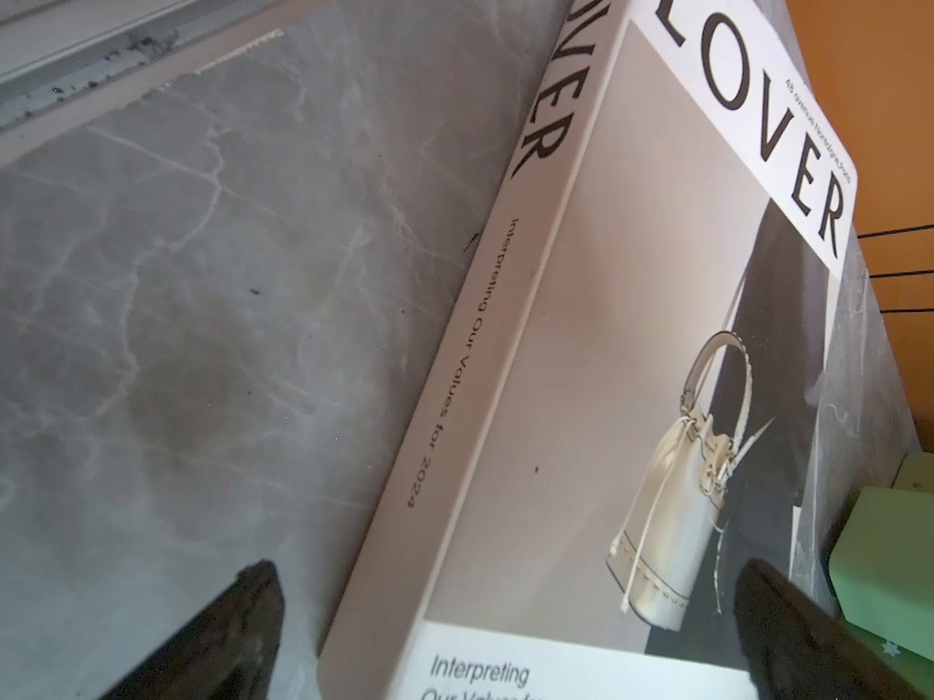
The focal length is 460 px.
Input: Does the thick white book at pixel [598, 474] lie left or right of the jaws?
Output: Right
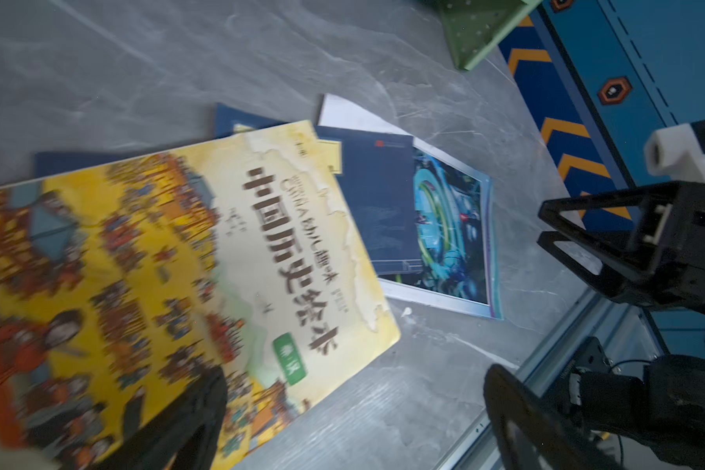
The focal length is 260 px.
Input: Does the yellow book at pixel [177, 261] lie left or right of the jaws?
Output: Left
